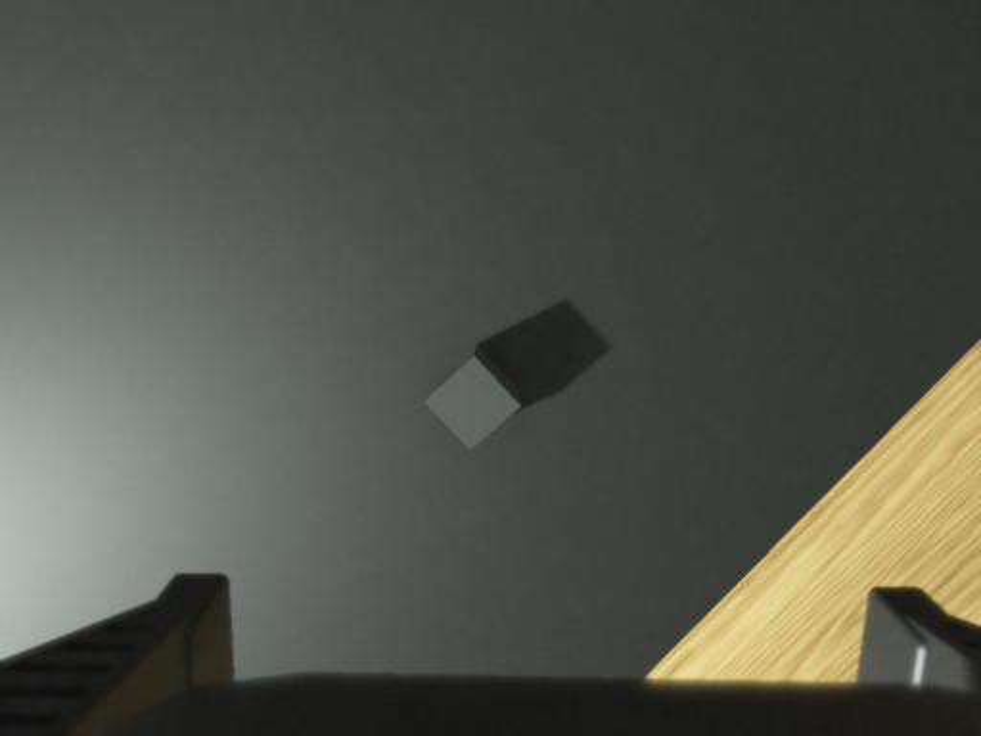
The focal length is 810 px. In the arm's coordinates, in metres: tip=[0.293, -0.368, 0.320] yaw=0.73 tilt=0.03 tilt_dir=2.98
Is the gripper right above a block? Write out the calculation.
Block: at (474, 397)
Where the gripper would land: (517, 340)
Offset right in the picture ~ -0.018 m
Offset up in the picture ~ -0.020 m
Picture right, in the arm's axes = (cos(yaw), sin(yaw)) = (cos(0.73), sin(0.73)) = (0.745, 0.667)
Picture up, in the arm's axes = (-sin(yaw), cos(yaw)) = (-0.667, 0.745)
Move = offset right * picture right + offset up * picture up = -0.018 * (0.745, 0.667) + (-0.020) * (-0.667, 0.745) = (0.000, -0.027) m
Goal = tip + move = (0.293, -0.368) + (0.000, -0.027) = (0.293, -0.395) m
Distance to move = sqrt(0.000**2 + (-0.027)**2) = 0.027 m
Lined up (within 0.02 m)? 0.027 >= 0.02, so no
